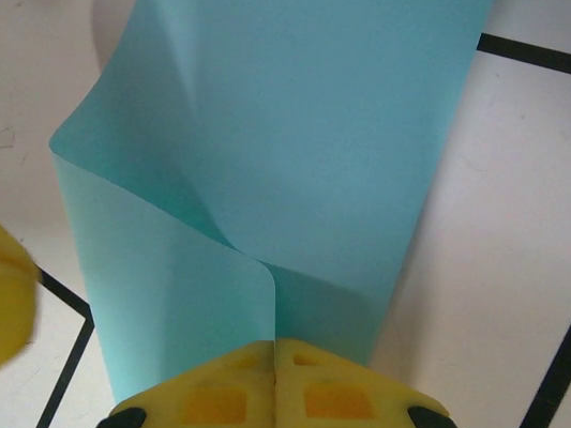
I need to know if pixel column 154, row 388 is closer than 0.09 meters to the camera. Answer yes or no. Yes
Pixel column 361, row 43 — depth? 0.099 meters
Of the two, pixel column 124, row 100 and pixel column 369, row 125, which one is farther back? Pixel column 124, row 100
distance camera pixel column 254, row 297 0.099 meters
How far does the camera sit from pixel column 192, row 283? 0.105 meters
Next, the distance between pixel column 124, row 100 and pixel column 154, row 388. 0.084 meters
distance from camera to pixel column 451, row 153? 0.090 meters
